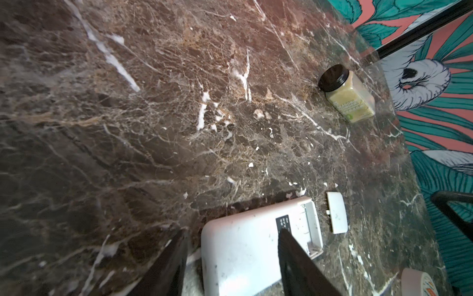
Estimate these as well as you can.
Sideways bump of the small bottle at pixel (352, 100) with the gripper: trailing edge is left or right, camera view? Answer: Left.
Is the black cap at pixel (334, 77) farther from the left or right edge of the photo? Answer: Left.
